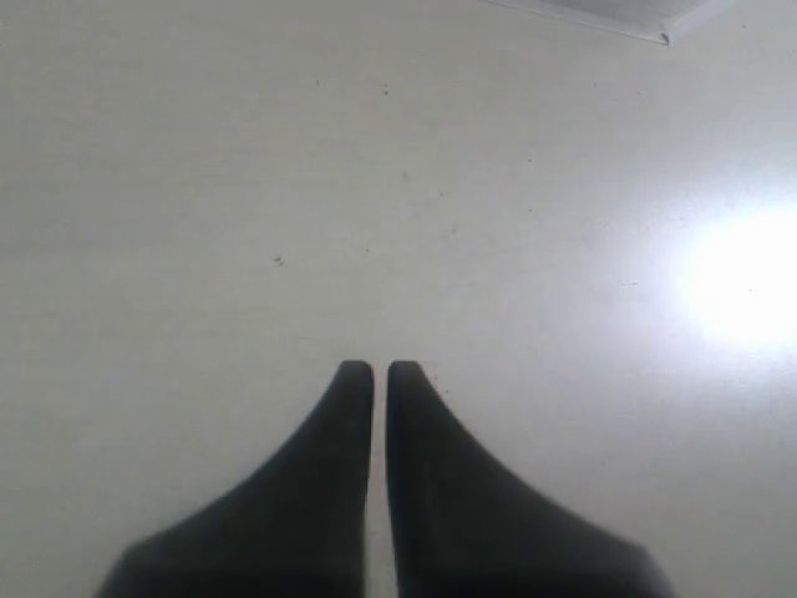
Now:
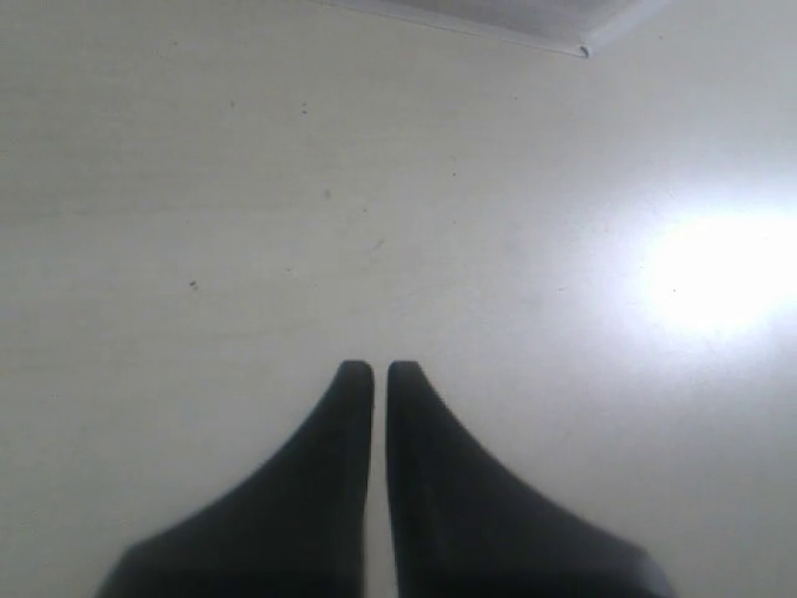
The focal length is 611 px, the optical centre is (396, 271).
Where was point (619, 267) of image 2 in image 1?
[693, 263]
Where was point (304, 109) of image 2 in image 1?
[384, 90]
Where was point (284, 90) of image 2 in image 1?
[366, 71]
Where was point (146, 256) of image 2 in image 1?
[234, 231]
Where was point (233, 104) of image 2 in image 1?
[317, 83]
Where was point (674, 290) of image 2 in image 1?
[749, 290]
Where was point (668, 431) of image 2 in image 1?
[737, 435]
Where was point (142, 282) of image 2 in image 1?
[230, 256]
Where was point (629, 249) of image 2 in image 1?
[704, 245]
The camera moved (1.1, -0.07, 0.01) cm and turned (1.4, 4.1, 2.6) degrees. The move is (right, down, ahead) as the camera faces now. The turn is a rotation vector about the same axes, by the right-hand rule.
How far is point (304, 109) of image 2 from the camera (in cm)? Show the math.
In image 1: (384, 90)
Lens distortion: small
Corrected for the turn = (384, 90) rotated by (-1.4, -4.1, -2.6) degrees = (333, 107)
Shift in x = 333 - 304 = 29 px
Pixels from centre = 333 - 396 = -63 px
Depth = (focal length · move right - pixels from centre · move ahead) / shift = (611 · 1.1 - (-63) · 0.01) / 29 = (672.1 - (-0.63)) / 29 = 672.73 / 29 = 23.2 cm
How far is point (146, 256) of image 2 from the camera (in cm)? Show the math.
In image 1: (234, 231)
Lens distortion: small
Corrected for the turn = (234, 231) rotated by (-1.4, -4.1, -2.6) degrees = (185, 254)
Shift in x = 185 - 146 = 39 px
Pixels from centre = 185 - 396 = -211 px
Depth = (focal length · move right - pixels from centre · move ahead) / shift = (611 · 1.1 - (-211) · 0.01) / 39 = (672.1 - (-2.11)) / 39 = 674.21 / 39 = 17.3 cm
